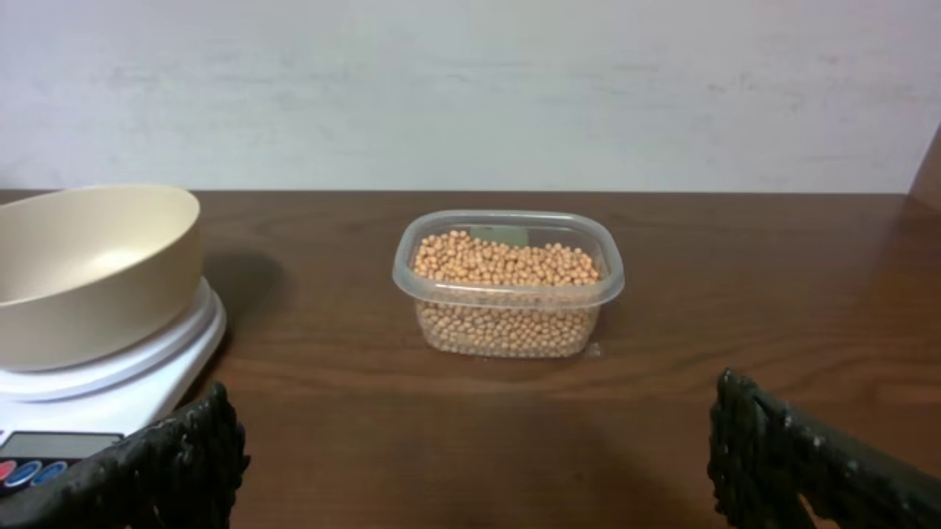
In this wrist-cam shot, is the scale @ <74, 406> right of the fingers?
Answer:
no
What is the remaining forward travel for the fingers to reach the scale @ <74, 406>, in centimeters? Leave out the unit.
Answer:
15.3
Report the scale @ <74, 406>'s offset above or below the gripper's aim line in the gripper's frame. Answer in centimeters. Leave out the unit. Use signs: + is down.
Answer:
12.9
